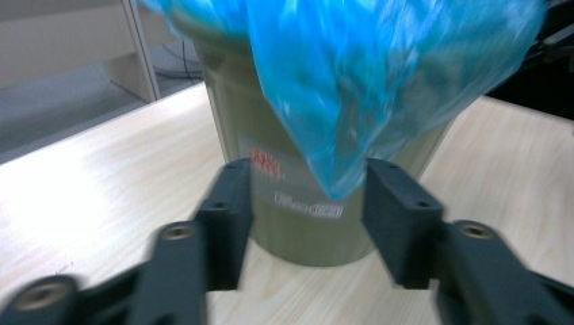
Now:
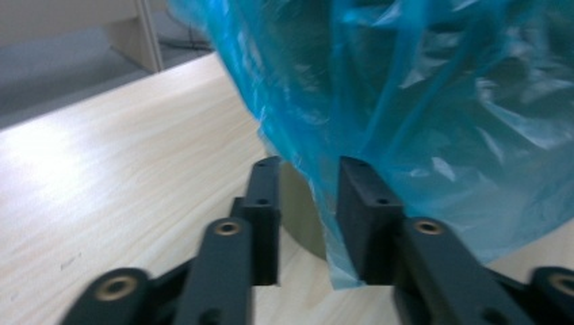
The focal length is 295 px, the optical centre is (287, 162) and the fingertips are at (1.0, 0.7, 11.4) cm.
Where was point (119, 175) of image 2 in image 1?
[108, 195]
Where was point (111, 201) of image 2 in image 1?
[100, 217]
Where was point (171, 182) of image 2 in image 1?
[153, 199]
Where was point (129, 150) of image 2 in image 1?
[117, 174]
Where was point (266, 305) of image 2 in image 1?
[225, 302]
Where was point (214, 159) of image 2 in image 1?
[192, 177]
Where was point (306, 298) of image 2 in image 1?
[263, 292]
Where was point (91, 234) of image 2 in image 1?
[81, 246]
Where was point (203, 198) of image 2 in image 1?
[181, 211]
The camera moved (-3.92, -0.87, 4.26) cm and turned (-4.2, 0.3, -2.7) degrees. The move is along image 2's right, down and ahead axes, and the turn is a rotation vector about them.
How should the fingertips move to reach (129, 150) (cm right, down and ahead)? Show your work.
Same point in image 1: (117, 174)
Lens distortion: small
With the camera's turn undone = (117, 174) rotated by (4.2, -0.3, 2.7) degrees = (115, 144)
Shift in x = 115 - 129 = -14 px
Pixels from centre = 115 - 287 = -172 px
Depth = (focal length · move right - pixels from centre · move ahead) / shift = (295 · (-3.92) - (-172) · 4.26) / (-14) = (-1156.4 - (-732.72)) / (-14) = -423.68 / (-14) = 30.3 cm
Right of the camera = (x - centre x) · depth / focal length = (129 - 287) · 30.3 / 295 = -16.2 cm
Down from the camera = (y - centre y) · depth / focal length = (150 - 162) · 30.3 / 295 = -1.2 cm
Offset = (right, down, depth) - fingertips = (-16.2, -1.2, 30.3) - (1.0, 0.7, 11.4) = (-17.2, -1.9, 18.9) cm
Between the fingers? no
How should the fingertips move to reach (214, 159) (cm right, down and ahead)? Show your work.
Same point in image 1: (192, 177)
Lens distortion: small
With the camera's turn undone = (192, 177) rotated by (4.2, -0.3, 2.7) degrees = (190, 151)
Shift in x = 190 - 214 = -24 px
Pixels from centre = 190 - 287 = -97 px
Depth = (focal length · move right - pixels from centre · move ahead) / shift = (295 · (-3.92) - (-97) · 4.26) / (-24) = (-1156.4 - (-413.22)) / (-24) = -743.18 / (-24) = 31.0 cm
Right of the camera = (x - centre x) · depth / focal length = (214 - 287) · 31.0 / 295 = -7.7 cm
Down from the camera = (y - centre y) · depth / focal length = (159 - 162) · 31.0 / 295 = -0.3 cm
Offset = (right, down, depth) - fingertips = (-7.7, -0.3, 31.0) - (1.0, 0.7, 11.4) = (-8.7, -1.0, 19.6) cm
Between the fingers? no
